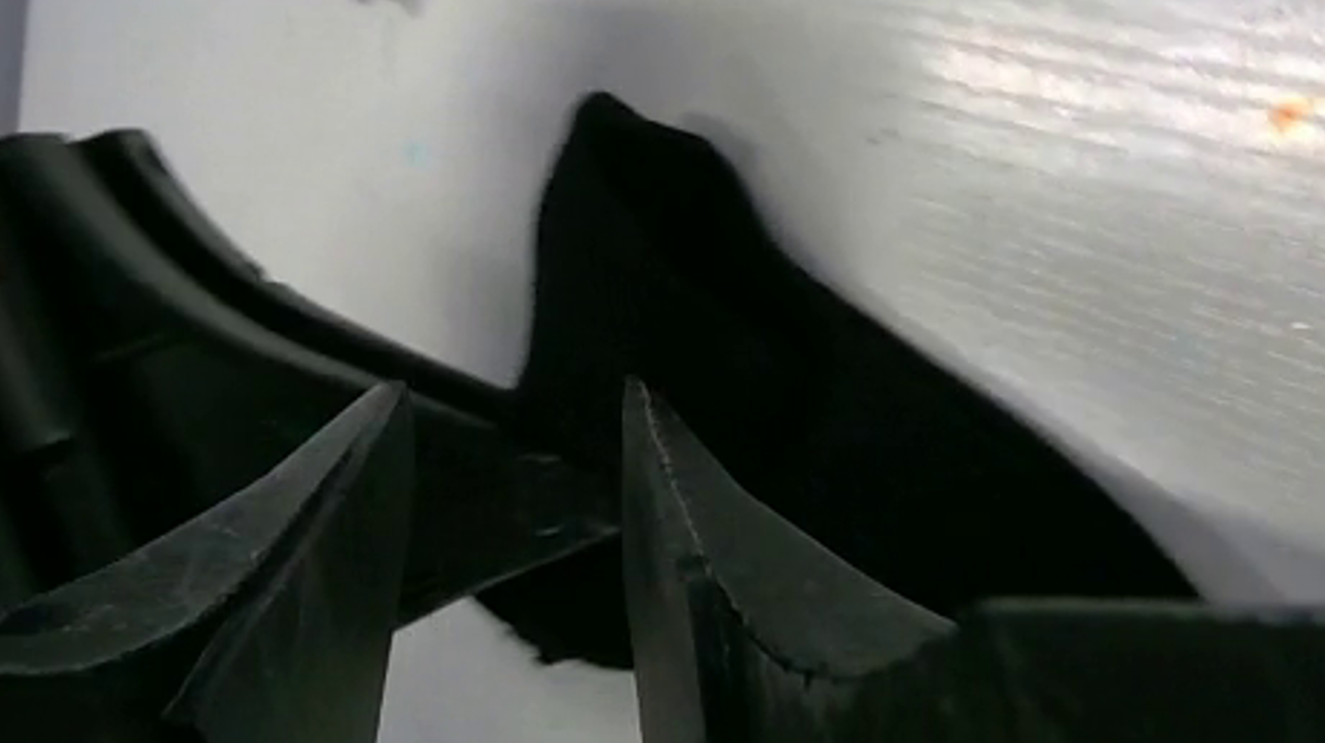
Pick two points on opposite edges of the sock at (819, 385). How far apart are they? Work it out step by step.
Actual span ≈ 11.6 cm
Opposite edges: (537, 254), (1153, 541)
Span in the image = √((1153 − 537)² + (541 − 254)²) = 680 px
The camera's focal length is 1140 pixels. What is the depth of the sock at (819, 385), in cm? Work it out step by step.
Distance = focal length × actual span / span in the image = 1140 × 11.6 / 680 = 19.4 cm
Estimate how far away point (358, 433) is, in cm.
12.3
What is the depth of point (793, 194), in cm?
20.5
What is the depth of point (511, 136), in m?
0.270
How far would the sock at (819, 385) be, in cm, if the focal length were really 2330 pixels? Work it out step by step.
Distance = focal length × actual span / span in the image = 2330 × 11.6 / 680 = 39.7 cm
